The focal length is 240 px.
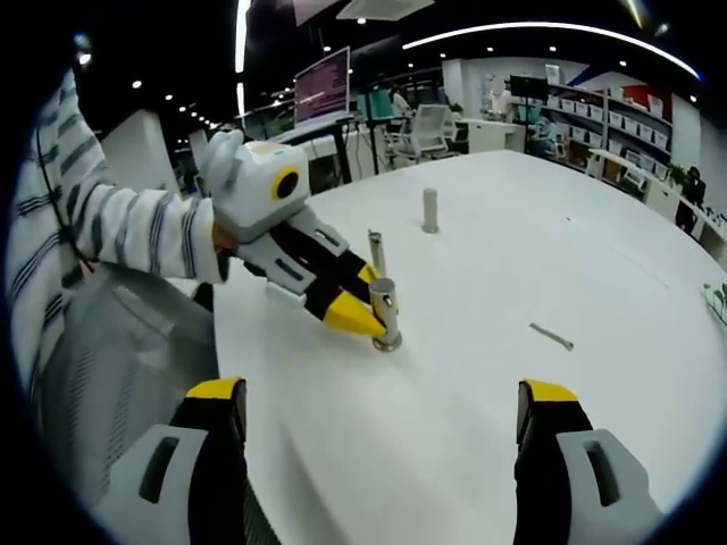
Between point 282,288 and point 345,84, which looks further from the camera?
point 345,84

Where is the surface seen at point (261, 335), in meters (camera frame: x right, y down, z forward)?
(-0.122, 0.062, 0.235)

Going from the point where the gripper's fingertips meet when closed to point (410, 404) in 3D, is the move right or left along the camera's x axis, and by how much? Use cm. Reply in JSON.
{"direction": "right", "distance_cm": 2.3}

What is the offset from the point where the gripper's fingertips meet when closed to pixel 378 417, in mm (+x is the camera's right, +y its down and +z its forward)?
(-1, 41, 33)

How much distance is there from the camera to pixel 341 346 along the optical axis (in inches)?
8.43

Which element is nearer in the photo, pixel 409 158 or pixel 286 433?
pixel 286 433

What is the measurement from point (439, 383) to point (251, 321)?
0.213 metres

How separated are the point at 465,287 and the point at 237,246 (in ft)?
0.741

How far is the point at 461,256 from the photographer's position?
0.296m

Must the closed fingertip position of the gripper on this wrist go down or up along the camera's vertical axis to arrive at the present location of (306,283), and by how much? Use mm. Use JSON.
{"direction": "up", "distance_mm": 58}

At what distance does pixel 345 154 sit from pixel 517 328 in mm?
864

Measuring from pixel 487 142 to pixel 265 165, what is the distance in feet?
11.545

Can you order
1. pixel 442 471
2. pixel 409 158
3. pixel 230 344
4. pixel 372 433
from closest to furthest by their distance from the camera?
pixel 442 471
pixel 372 433
pixel 230 344
pixel 409 158

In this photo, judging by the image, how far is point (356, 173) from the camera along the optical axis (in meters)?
2.035

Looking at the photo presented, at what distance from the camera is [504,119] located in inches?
121.70

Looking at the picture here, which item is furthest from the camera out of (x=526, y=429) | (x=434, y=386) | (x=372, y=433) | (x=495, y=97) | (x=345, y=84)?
(x=495, y=97)

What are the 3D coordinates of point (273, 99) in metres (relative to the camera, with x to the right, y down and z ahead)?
(-2.328, -4.105, 4.024)

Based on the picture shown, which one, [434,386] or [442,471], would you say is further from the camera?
[434,386]

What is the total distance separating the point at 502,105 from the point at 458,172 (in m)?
4.103

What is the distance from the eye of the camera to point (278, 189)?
0.499 ft

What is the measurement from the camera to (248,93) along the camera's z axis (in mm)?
3649

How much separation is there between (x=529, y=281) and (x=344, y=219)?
0.319 m

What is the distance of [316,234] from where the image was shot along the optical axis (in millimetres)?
204

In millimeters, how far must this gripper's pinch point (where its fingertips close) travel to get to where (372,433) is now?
56

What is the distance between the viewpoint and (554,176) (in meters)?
0.560

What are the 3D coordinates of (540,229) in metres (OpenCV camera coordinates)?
(0.272, -0.080, 0.324)

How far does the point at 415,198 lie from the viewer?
467 millimetres
